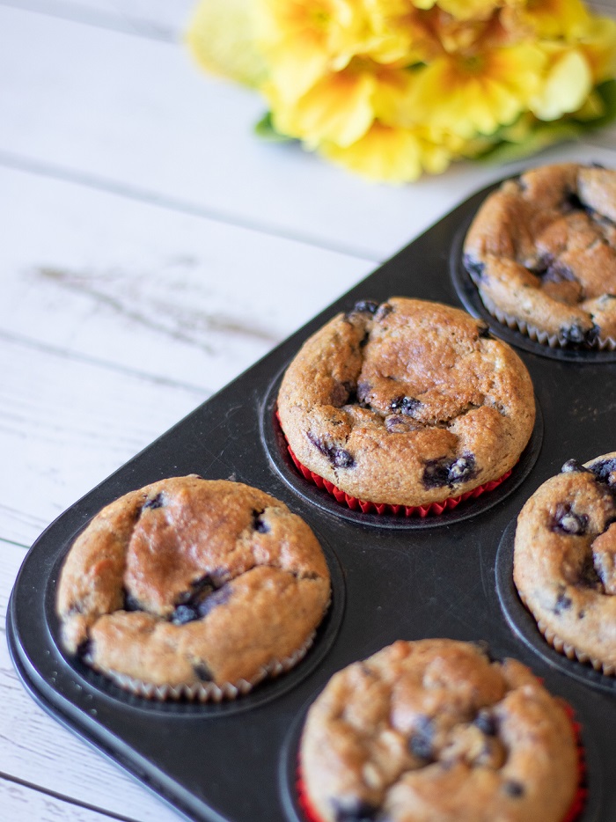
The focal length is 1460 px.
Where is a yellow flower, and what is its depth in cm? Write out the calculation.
Position in the image: (341, 104)
Edges: (274, 125), (411, 81)
Size in pixels = √((411 − 274)² + (125 − 81)²) = 144 px
Real size ≈ 5.0 cm
Distance from the camera = focal length × real size ÷ size in pixels = 1460 × 5.0 ÷ 144 = 50.7 cm
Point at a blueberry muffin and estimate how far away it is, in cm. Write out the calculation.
Position in the image: (191, 590)
Edges: (56, 605), (328, 574)
Size in pixels = √((328 − 56)² + (605 − 574)²) = 274 px
Real size ≈ 6.9 cm
Distance from the camera = focal length × real size ÷ size in pixels = 1460 × 6.9 ÷ 274 = 36.8 cm
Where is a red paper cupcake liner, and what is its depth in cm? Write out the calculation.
Position in the image: (394, 508)
Edges: (297, 469), (503, 481)
Size in pixels = √((503 − 297)² + (481 − 469)²) = 206 px
Real size ≈ 5.6 cm
Distance from the camera = focal length × real size ÷ size in pixels = 1460 × 5.6 ÷ 206 = 39.7 cm
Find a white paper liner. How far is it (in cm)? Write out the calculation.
Position in the image: (208, 687)
Edges: (95, 670), (304, 656)
Size in pixels = √((304 − 95)² + (670 − 656)²) = 209 px
Real size ≈ 5.2 cm
Distance from the camera = focal length × real size ÷ size in pixels = 1460 × 5.2 ÷ 209 = 36.3 cm
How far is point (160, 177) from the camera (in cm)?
55.8
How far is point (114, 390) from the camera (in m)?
0.48
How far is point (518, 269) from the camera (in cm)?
44.7
